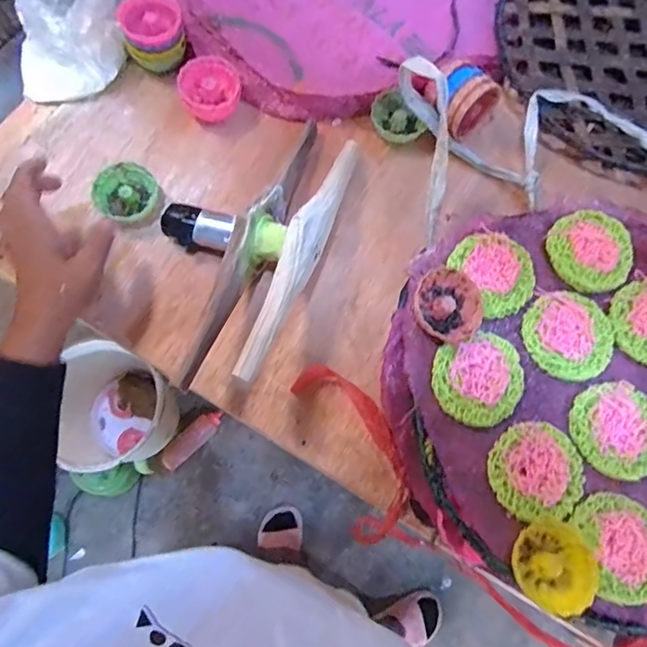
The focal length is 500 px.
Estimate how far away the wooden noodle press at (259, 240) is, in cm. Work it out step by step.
Edge pixels: (314, 122), (180, 388)
Physical size ≈ 27.7 cm
Size in pixels = √((314 − 180)² + (388 − 122)²) = 298 px
Distance = focal length × physical size / size in pixels = 500 × 27.7 / 298 = 46.5 cm
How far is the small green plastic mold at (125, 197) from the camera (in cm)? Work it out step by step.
Edge pixels: (90, 193), (160, 193)
Physical size ≈ 7.0 cm
Size in pixels = 160 − 90 = 70 px
Distance = focal length × physical size / size in pixels = 500 × 7.0 / 70 = 50.0 cm
